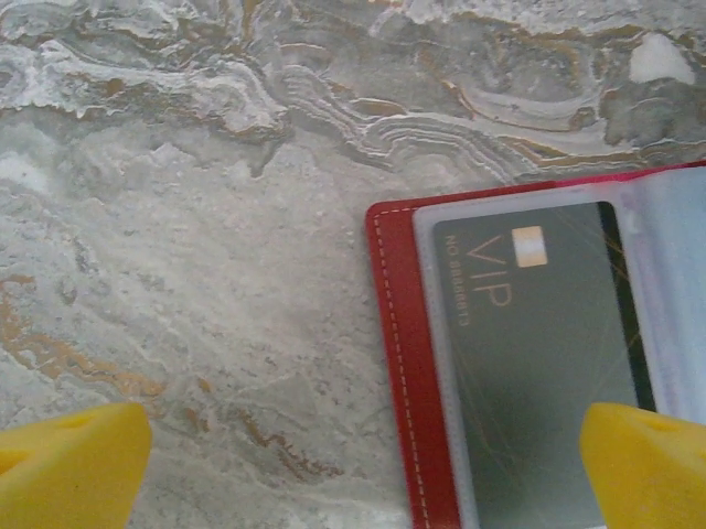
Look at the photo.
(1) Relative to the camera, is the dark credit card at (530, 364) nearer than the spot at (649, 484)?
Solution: No
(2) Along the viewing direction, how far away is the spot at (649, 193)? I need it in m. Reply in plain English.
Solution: Looking through the camera, the spot at (649, 193) is about 0.13 metres away.
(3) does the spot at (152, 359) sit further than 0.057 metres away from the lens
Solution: Yes
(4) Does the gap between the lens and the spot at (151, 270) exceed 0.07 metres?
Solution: Yes
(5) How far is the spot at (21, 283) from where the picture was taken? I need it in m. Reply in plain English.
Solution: The estimated depth of the spot at (21, 283) from the camera is 0.12 metres.
